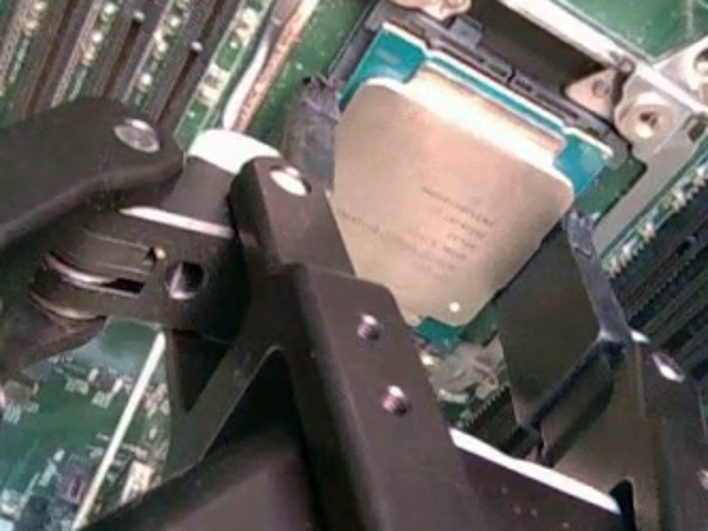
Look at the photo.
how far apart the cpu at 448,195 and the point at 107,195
6.7 cm
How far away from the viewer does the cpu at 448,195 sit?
14.5 cm
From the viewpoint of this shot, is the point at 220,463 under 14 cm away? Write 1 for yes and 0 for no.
1
